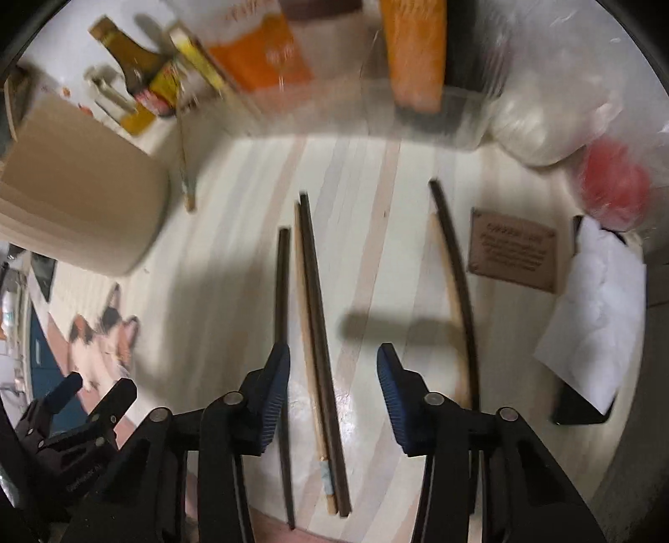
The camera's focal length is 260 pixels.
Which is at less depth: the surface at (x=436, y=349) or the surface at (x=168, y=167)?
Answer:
the surface at (x=436, y=349)
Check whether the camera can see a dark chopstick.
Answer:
yes
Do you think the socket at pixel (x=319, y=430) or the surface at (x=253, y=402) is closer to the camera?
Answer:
can't see any socket
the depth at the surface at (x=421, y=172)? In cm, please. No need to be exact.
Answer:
18cm
